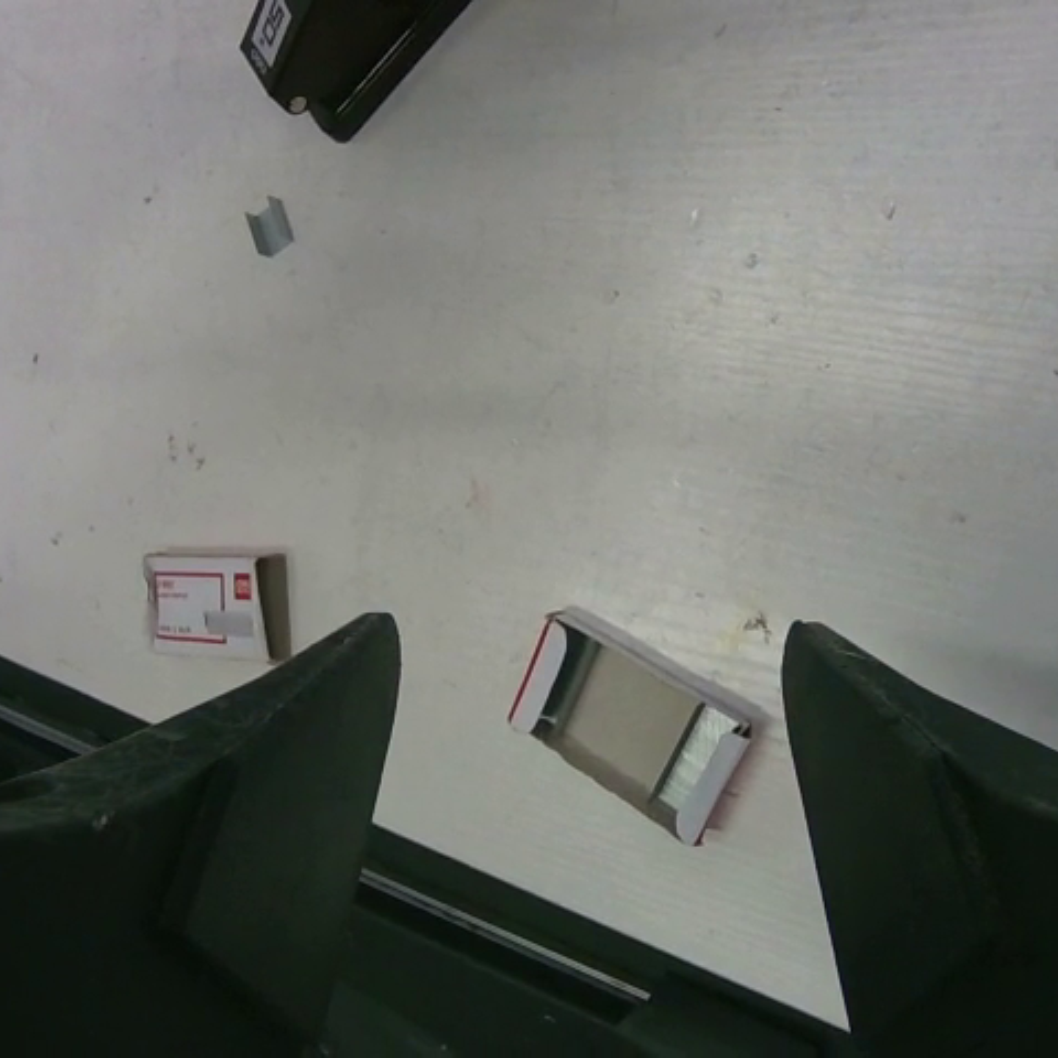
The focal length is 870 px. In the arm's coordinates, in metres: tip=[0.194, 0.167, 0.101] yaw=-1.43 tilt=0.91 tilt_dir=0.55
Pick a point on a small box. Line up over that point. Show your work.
Small box: at (657, 732)
Spot straight below the gripper: (763, 575)
Error right in the image ≈ -0.030 m
Error up in the image ≈ -0.048 m
Image right, in the arm's axes = (cos(yaw), sin(yaw)) = (cos(-1.43), sin(-1.43)) = (0.140, -0.990)
Image up, in the arm's axes = (-sin(yaw), cos(yaw)) = (0.990, 0.140)
Move = error right × image right + error up × image up = -0.030 × (0.140, -0.990) + (-0.048) × (0.990, 0.140) = (-0.052, 0.023) m
Target = tip + move = (0.194, 0.167) + (-0.052, 0.023) = (0.142, 0.190) m
Distance to move = √((-0.052)² + 0.023²) = 0.057 m
Already lined up (within 0.02 m)? 0.057 ≥ 0.02, so no
